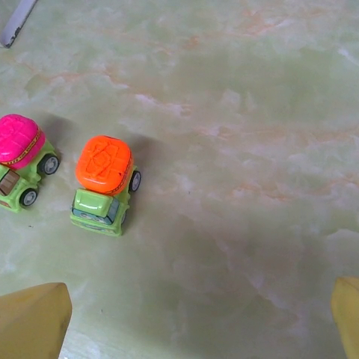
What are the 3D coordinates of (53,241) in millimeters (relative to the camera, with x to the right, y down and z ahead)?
(-75, 37, 176)

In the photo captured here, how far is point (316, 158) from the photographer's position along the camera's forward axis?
0.174 metres

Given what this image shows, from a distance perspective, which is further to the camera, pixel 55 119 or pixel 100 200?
pixel 55 119

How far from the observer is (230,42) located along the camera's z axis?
0.692 feet

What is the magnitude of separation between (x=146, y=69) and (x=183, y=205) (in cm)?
10.5

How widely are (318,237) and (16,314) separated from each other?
0.480 ft

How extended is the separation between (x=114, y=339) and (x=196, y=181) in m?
0.097

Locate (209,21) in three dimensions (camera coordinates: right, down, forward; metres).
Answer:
(0.023, -0.120, 0.220)

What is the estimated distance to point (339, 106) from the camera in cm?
18.4

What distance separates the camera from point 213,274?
15.9 centimetres

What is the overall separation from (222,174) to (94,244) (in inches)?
3.40

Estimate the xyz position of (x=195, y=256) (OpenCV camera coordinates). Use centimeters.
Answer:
(0.9, 4.3, 16.3)

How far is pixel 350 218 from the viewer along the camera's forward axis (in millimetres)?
160

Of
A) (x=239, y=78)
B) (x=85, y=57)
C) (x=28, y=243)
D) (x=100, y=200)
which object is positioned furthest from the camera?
(x=85, y=57)

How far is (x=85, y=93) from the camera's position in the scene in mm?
210

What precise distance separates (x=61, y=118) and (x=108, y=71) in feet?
0.158

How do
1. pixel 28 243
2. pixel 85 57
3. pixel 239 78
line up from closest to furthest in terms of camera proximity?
pixel 28 243 → pixel 239 78 → pixel 85 57

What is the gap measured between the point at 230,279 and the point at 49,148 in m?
0.135

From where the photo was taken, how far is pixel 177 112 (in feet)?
0.643

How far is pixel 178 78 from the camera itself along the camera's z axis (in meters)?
0.205

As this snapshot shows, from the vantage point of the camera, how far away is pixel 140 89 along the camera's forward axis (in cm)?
20.6

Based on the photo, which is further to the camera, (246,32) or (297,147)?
(246,32)
